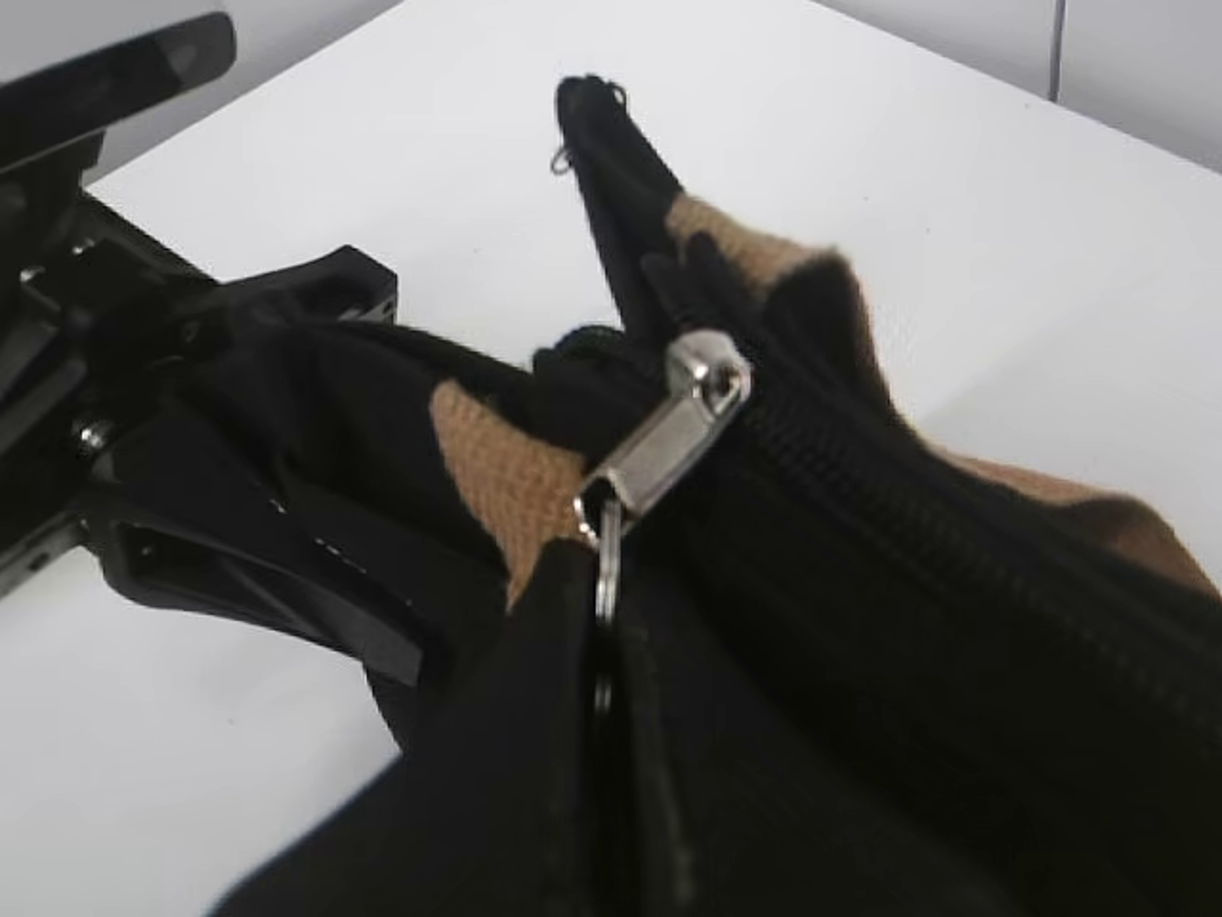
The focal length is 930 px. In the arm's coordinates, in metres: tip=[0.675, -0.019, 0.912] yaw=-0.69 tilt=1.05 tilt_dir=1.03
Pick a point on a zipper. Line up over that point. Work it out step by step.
Zipper: at (671, 446)
Where the gripper would land: (754, 866)
Gap right in the picture ≈ 0.014 m (measured in the arm's xy plane; from this camera angle, the point appears left of the landing spot)
Gap up in the picture ≈ 0.009 m
Picture right, in the arm's axes = (cos(yaw), sin(yaw)) = (cos(-0.69), sin(-0.69)) = (0.771, -0.637)
Picture up, in the arm's axes = (-sin(yaw), cos(yaw)) = (0.637, 0.771)
Move = gap right × picture right + gap up × picture up = 0.014 × (0.771, -0.637) + 0.009 × (0.637, 0.771) = (0.017, -0.002) m
Goal = tip + move = (0.675, -0.019) + (0.017, -0.002) = (0.692, -0.021) m
Length of the move = √(0.017² + (-0.002)²) = 0.017 m
Already lined up (within 0.02 m)? 0.017 < 0.02, so yes
